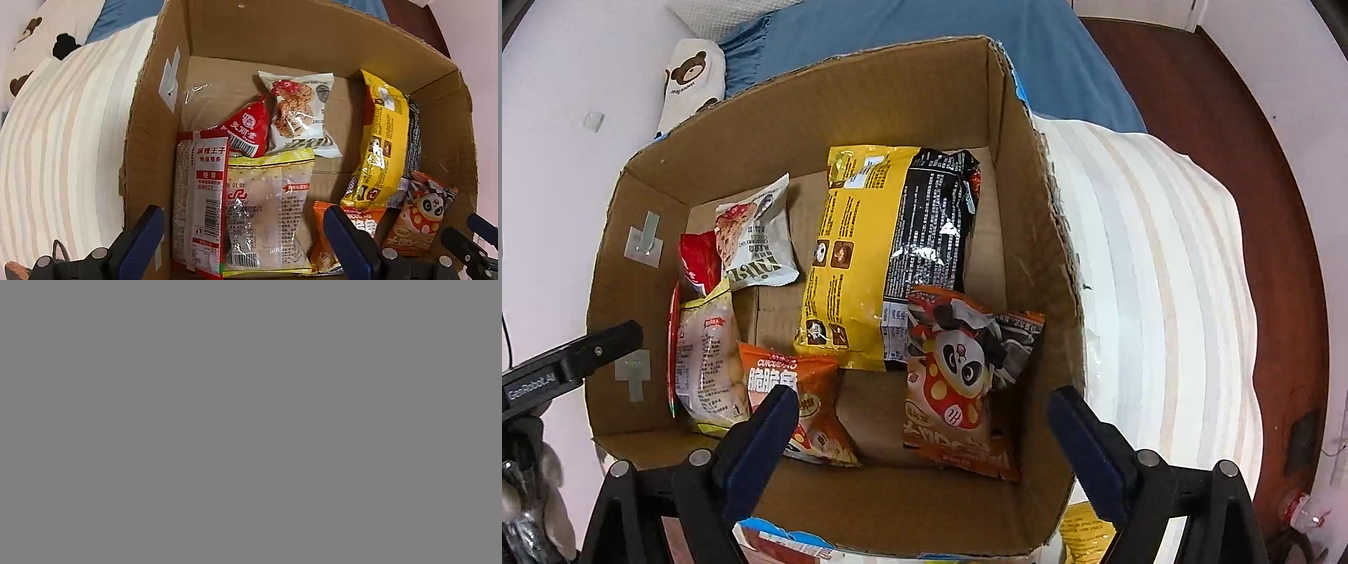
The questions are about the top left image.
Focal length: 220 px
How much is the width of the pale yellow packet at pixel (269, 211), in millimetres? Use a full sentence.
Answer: The real width of the pale yellow packet at pixel (269, 211) is roughly 63 mm.
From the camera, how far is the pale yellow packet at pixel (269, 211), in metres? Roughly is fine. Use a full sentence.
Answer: The distance from the camera to the pale yellow packet at pixel (269, 211) is 0.18 m.
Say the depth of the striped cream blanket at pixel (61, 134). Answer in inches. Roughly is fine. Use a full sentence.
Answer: The range from the camera to the striped cream blanket at pixel (61, 134) is 8 in.
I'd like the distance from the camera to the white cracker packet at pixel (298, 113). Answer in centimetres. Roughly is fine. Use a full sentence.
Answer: From where the picture was taken, the white cracker packet at pixel (298, 113) is about 20 cm away.
